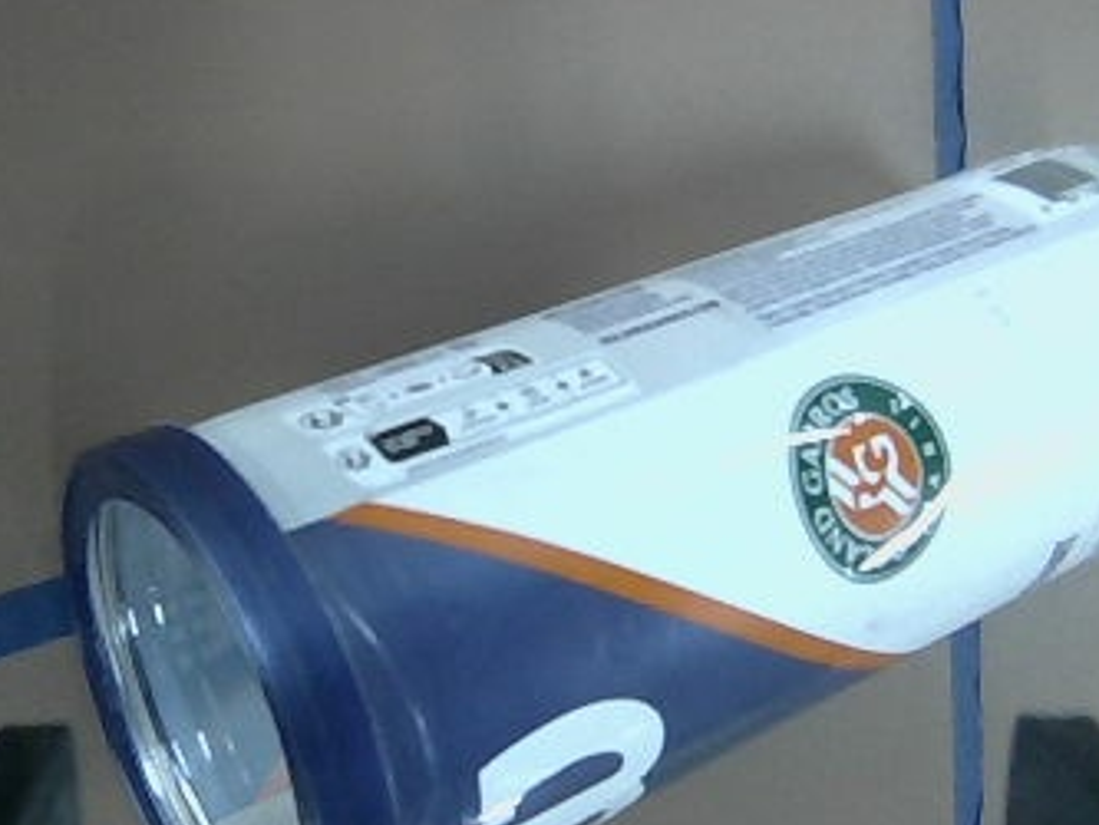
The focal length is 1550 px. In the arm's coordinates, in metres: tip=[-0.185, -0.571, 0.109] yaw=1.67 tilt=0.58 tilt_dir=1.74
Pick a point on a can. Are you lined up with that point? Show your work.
Can: pixel (420, 608)
Going straight down, the gripper lands at: (411, 673)
Offset right in the picture ≈ 0.004 m
Offset up in the picture ≈ 0.007 m
Picture right, in the arm's axes = (cos(yaw), sin(yaw)) = (cos(1.67), sin(1.67)) = (-0.099, 0.995)
Picture up, in the arm's axes = (-sin(yaw), cos(yaw)) = (-0.995, -0.099)
Move = offset right · picture right + offset up · picture up = 0.004 · (-0.099, 0.995) + 0.007 · (-0.995, -0.099) = (-0.007, 0.003) m
New position = tip + move = (-0.185, -0.571) + (-0.007, 0.003) = (-0.192, -0.568) m
Distance to move = √((-0.007)² + 0.003²) = 0.008 m
Lined up (within 0.02 m)? 0.008 < 0.02, so yes
